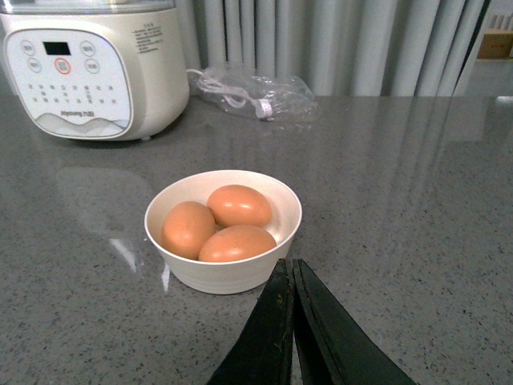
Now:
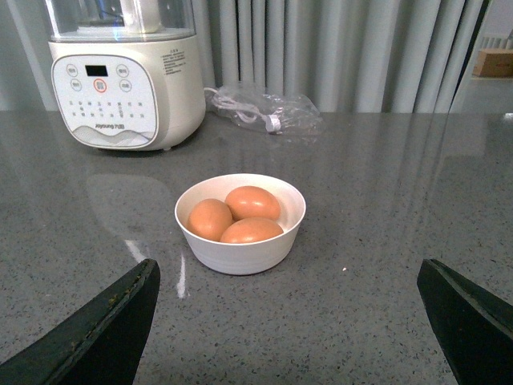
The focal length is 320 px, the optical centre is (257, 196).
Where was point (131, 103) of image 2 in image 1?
[100, 87]
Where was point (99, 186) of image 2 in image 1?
[66, 183]
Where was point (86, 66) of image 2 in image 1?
[45, 43]
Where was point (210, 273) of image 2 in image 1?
[189, 291]
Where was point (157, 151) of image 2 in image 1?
[134, 141]
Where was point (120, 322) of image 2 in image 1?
on the gripper
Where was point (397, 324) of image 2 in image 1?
[413, 356]
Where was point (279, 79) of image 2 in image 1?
[270, 60]
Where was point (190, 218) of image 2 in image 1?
[164, 227]
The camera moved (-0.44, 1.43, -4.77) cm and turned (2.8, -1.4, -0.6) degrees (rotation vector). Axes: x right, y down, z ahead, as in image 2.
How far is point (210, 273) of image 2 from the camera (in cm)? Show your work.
In image 1: (189, 291)
Lens distortion: small
Corrected for the turn = (189, 291) rotated by (-2.8, 1.4, 0.6) degrees = (195, 307)
Parallax in y = 307 − 273 = 34 px
Pixels from centre = 307 − 196 = 111 px
Depth = (focal length × move down − pixels from centre × move ahead) / parallax = (320 × 1.43 − 111 × (-4.77)) / 34 = (457.6 − (-529.47)) / 34 = 987.07 / 34 = 29.0 cm
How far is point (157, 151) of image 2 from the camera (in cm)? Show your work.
In image 1: (134, 141)
Lens distortion: small
Corrected for the turn = (134, 141) rotated by (-2.8, 1.4, 0.6) degrees = (144, 156)
Parallax in x = 144 − 157 = -13 px
Pixels from centre = 144 − 257 = -113 px
Depth = (focal length × move right − pixels from centre × move ahead) / parallax = (320 × (-0.44) − (-113) × (-4.77)) / (-13) = (-140.8 − 539.01) / (-13) = -679.81 / (-13) = 52.3 cm
